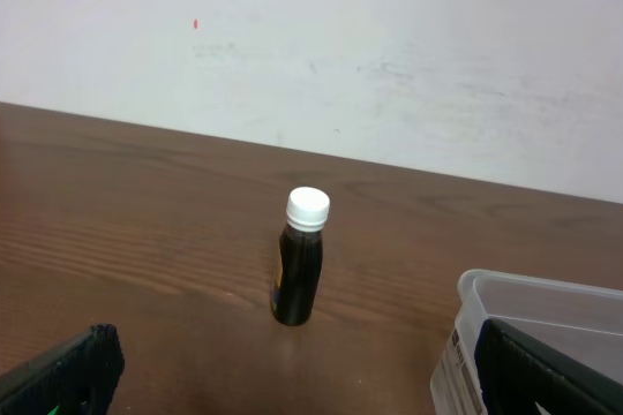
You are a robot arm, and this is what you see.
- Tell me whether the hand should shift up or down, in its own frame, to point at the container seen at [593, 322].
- down
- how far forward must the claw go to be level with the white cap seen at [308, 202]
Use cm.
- about 16.7 centimeters
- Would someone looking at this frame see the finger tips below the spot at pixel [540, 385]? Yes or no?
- no
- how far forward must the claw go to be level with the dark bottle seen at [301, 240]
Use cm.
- about 16.1 centimeters
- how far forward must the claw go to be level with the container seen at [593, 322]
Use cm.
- about 11.9 centimeters
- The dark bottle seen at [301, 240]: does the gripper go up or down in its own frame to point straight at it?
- down
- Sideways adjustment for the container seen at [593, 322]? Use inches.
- 8.0 inches to the right
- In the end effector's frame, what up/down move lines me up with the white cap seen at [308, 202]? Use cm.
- 3.9 centimeters down
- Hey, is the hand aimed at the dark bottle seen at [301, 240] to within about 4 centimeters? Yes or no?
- no
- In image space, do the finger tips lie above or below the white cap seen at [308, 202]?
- below
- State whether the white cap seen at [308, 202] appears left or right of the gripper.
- right
